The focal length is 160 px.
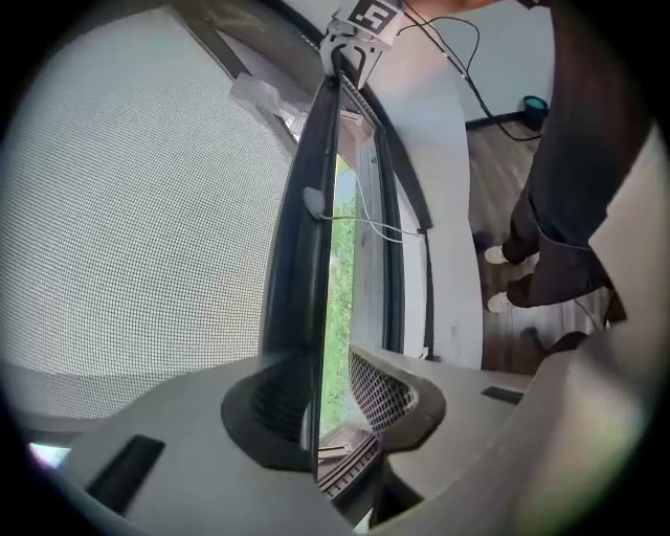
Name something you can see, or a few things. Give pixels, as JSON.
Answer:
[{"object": "bar", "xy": [305, 263]}]

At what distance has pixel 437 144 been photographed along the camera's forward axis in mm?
459

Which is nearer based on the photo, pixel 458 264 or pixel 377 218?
pixel 377 218

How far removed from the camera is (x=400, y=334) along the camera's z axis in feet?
0.879

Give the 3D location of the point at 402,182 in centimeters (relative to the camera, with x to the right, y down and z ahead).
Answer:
(32.3, -41.0, 67.5)

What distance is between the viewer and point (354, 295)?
0.371m

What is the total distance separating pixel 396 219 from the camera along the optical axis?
33.5 cm

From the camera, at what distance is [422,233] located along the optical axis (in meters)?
1.053

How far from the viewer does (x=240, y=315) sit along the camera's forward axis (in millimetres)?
328

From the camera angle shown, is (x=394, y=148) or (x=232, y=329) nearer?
(x=232, y=329)

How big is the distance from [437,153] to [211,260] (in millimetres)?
831

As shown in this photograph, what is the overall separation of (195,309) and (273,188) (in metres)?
0.390

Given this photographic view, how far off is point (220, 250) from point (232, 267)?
48 mm

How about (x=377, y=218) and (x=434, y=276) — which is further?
(x=434, y=276)

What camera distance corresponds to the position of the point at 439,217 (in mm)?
908

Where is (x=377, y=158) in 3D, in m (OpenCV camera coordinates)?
(0.121, -0.315, 0.395)

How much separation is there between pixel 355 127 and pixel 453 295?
1019mm

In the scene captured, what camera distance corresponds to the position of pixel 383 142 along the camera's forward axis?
1.328 ft
